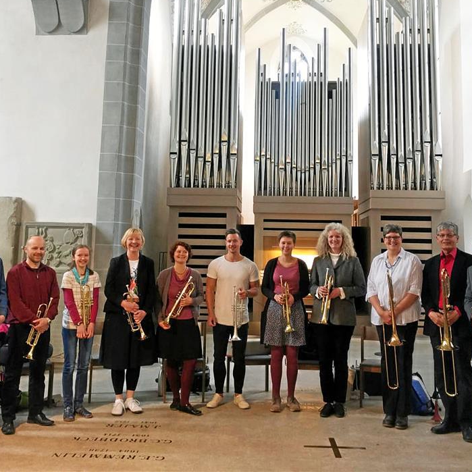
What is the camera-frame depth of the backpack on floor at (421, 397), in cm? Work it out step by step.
Edge pixels: (418, 373), (418, 415)
Physical size across the view ≈ 33.9 cm
Size in pixels = 415 - 373 = 42 px
Focal length ≈ 510 px
Distance from the camera = focal length · physical size / size in pixels = 510 · 33.9 / 42 = 411.6 cm
